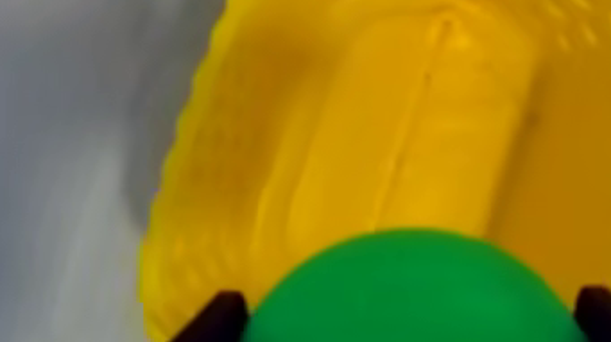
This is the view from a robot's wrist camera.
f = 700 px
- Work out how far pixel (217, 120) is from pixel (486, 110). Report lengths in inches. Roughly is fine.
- 6 in.
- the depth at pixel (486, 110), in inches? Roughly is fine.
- 14 in.
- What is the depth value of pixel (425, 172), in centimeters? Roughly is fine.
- 36 cm.
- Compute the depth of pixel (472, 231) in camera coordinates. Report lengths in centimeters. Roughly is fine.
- 36 cm.
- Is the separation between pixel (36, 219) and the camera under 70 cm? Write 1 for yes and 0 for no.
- 1
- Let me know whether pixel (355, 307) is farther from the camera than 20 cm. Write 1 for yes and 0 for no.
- 0
